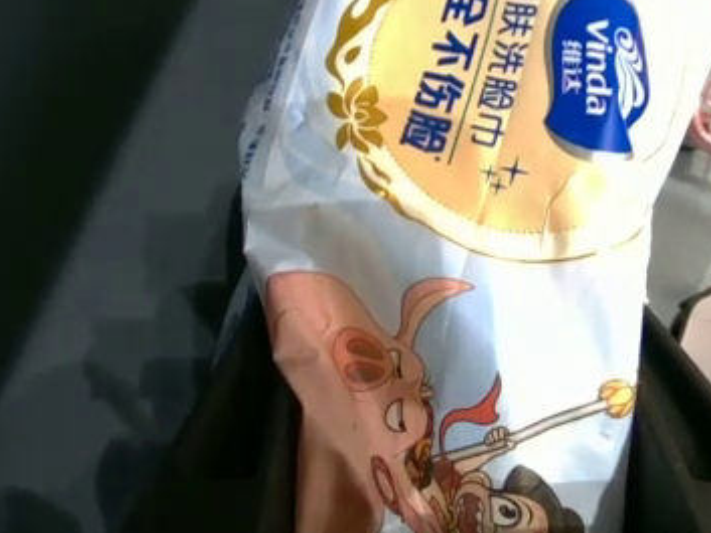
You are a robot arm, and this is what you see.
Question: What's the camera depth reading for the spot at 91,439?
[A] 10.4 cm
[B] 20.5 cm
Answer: B

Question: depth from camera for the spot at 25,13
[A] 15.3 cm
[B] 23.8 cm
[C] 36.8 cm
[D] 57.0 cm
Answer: B

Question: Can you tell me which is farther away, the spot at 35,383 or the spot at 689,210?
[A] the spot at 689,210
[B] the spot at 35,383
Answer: A

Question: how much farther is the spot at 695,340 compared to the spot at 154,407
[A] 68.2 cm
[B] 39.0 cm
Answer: A

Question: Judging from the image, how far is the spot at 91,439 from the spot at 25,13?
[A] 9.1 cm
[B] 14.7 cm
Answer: B

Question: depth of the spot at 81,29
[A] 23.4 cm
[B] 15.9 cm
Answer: A

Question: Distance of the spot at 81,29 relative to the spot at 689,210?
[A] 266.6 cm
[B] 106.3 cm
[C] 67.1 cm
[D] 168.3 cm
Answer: B

